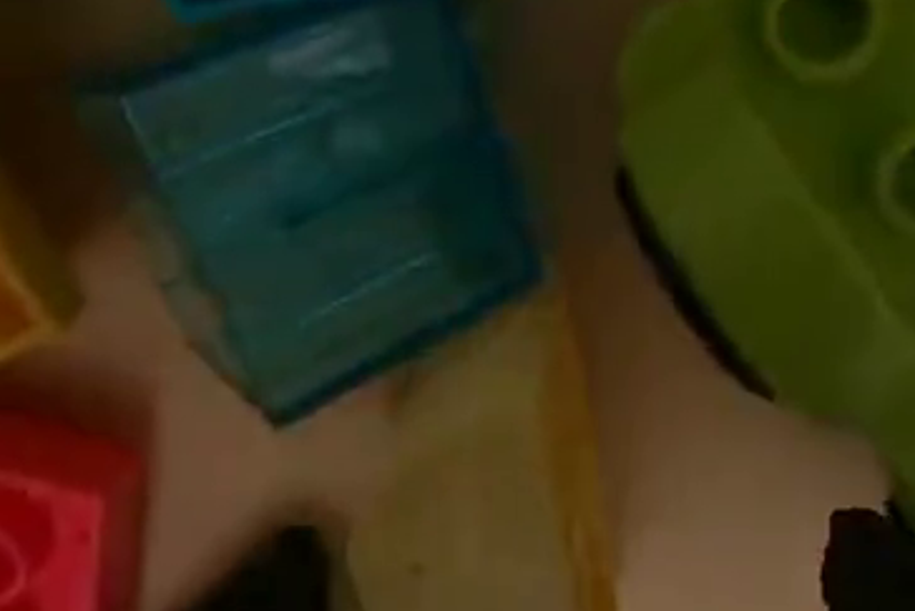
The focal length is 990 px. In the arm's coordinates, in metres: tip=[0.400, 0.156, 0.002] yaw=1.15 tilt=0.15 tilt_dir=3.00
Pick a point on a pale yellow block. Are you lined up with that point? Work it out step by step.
Pale yellow block: at (478, 594)
Where the gripper would land: (584, 569)
Gap right in the image ≈ -0.008 m
Gap up in the image ≈ 0.004 m
Image right, in the arm's axes = (cos(yaw), sin(yaw)) = (cos(1.15), sin(1.15)) = (0.408, 0.913)
Image up, in the arm's axes = (-sin(yaw), cos(yaw)) = (-0.913, 0.408)
Move = gap right * image right + gap up * image up = -0.008 * (0.408, 0.913) + 0.004 * (-0.913, 0.408) = (-0.007, -0.006) m
Goal = tip + move = (0.400, 0.156) + (-0.007, -0.006) = (0.393, 0.150) m
Distance to move = sqrt((-0.007)^2 + (-0.006)^2) = 0.009 m
Lined up (within 0.02 m)? 0.009 < 0.02, so yes
